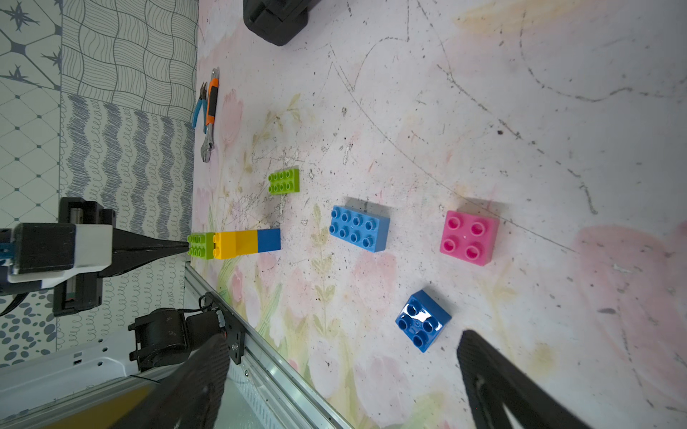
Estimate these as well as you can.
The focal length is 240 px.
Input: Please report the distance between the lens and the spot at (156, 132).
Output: around 65.3 centimetres
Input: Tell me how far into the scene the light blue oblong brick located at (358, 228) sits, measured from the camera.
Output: around 24.6 centimetres
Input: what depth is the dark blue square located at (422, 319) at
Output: around 19.9 centimetres
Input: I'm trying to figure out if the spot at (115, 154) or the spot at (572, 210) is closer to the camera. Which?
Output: the spot at (572, 210)
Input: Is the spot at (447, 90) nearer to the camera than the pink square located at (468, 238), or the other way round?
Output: the pink square located at (468, 238)
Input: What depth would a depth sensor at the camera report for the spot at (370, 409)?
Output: around 25.8 centimetres
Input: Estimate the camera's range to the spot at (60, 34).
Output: around 51.5 centimetres
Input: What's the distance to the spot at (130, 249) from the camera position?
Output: around 25.0 centimetres
